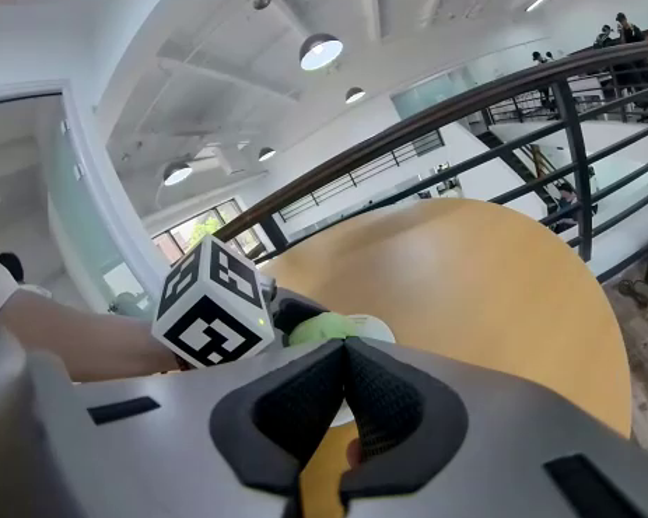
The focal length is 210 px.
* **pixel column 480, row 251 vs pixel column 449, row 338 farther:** Pixel column 480, row 251.
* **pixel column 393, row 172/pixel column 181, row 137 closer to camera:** Pixel column 181, row 137.
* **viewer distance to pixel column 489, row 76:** 3.86 metres.
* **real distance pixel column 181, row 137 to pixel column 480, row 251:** 5.40 metres.
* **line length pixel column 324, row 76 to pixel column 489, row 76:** 5.24 metres.
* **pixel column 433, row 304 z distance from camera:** 0.24 metres.
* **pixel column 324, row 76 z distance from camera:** 4.65 metres.
